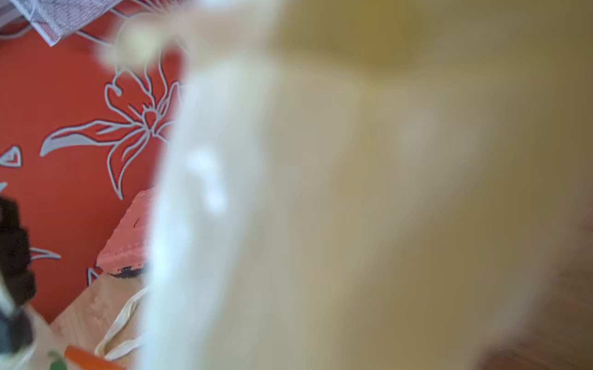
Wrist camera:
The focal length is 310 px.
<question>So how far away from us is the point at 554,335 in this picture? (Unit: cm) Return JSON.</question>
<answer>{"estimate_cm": 25.2}</answer>
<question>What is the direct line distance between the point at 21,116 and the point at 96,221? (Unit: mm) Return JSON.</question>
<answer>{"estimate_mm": 229}</answer>
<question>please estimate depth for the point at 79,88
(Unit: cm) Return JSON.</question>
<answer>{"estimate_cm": 59.5}</answer>
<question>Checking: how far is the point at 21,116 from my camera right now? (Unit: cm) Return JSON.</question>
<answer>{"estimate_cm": 54.1}</answer>
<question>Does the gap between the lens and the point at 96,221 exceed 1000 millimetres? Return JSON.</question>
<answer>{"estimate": false}</answer>
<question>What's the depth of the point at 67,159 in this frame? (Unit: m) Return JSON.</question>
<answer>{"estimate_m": 0.596}</answer>
